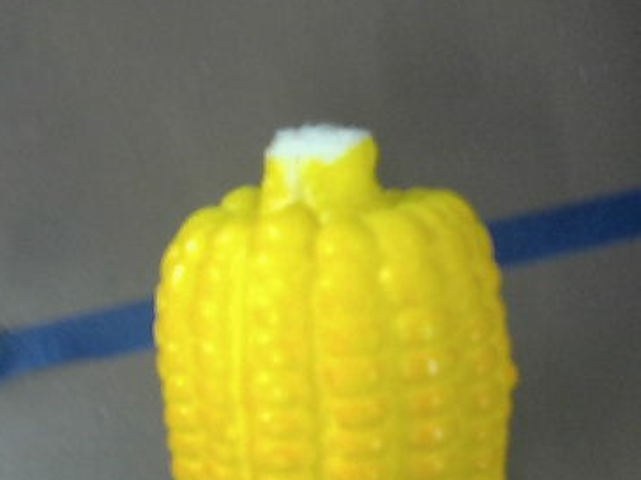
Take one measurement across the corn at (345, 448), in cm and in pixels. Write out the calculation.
Real size ~ 4.6 cm
Edges: (170, 448), (505, 448)
Apparent size = 505 - 170 = 335 px
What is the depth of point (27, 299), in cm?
16.6
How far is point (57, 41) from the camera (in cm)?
15.5
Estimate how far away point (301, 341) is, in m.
0.101
